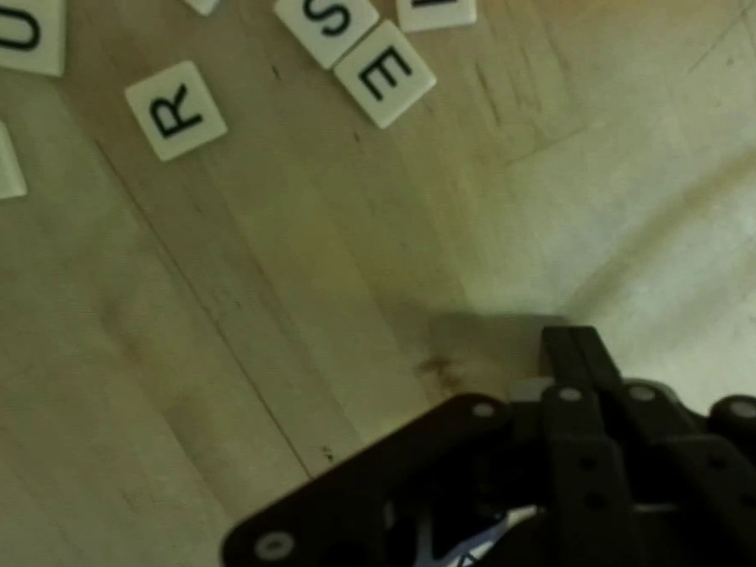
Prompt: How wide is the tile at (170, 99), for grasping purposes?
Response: 0.019m

